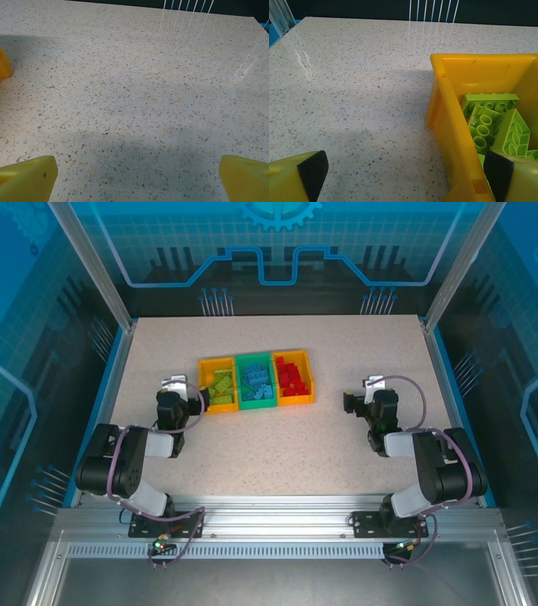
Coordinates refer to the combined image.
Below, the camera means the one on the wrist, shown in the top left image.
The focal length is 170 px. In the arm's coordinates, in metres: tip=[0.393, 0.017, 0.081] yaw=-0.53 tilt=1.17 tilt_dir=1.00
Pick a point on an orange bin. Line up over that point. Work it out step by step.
Orange bin: pixel (3, 65)
Where the gripper would land: (130, 192)
Gap right in the picture ~ -0.168 m
Gap up in the picture ~ 0.140 m
Picture right, in the arm's axes = (cos(yaw), sin(yaw)) = (cos(-0.53), sin(-0.53)) = (0.863, -0.506)
Picture up, in the arm's axes = (-sin(yaw), cos(yaw)) = (0.506, 0.863)
Move = gap right * picture right + gap up * picture up = -0.168 * (0.863, -0.506) + 0.140 * (0.506, 0.863) = (-0.074, 0.206) m
Target = tip + move = (0.393, 0.017) + (-0.074, 0.206) = (0.319, 0.223) m
Distance to move = sqrt((-0.074)**2 + 0.206**2) = 0.219 m
Lined up before the move (within 0.02 m)? 0.219 >= 0.02, so no
